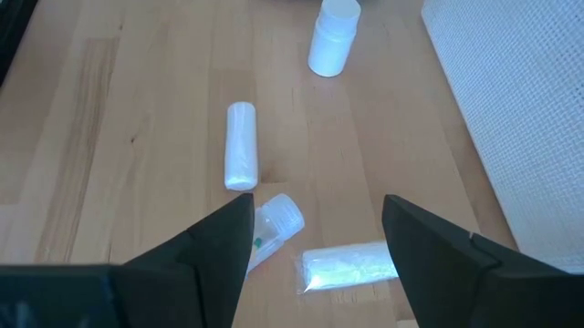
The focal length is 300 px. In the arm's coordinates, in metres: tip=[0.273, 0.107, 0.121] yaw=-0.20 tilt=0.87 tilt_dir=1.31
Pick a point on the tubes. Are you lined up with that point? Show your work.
Tubes: pixel (241, 157)
Where the gripper would land if lowered straight down: (293, 273)
Error right in the image ≈ -0.044 m
Error up in the image ≈ 0.085 m
Image right, in the arm's axes = (cos(yaw), sin(yaw)) = (cos(-0.20), sin(-0.20)) = (0.980, -0.199)
Image up, in the arm's axes = (-sin(yaw), cos(yaw)) = (0.199, 0.980)
Move = error right × image right + error up × image up = -0.044 × (0.980, -0.199) + 0.085 × (0.199, 0.980) = (-0.026, 0.092) m
New position = tip + move = (0.273, 0.107) + (-0.026, 0.092) = (0.247, 0.199) m
Distance to move = √((-0.026)² + 0.092²) = 0.096 m
Lined up (within 0.02 m)? 0.096 ≥ 0.02, so no
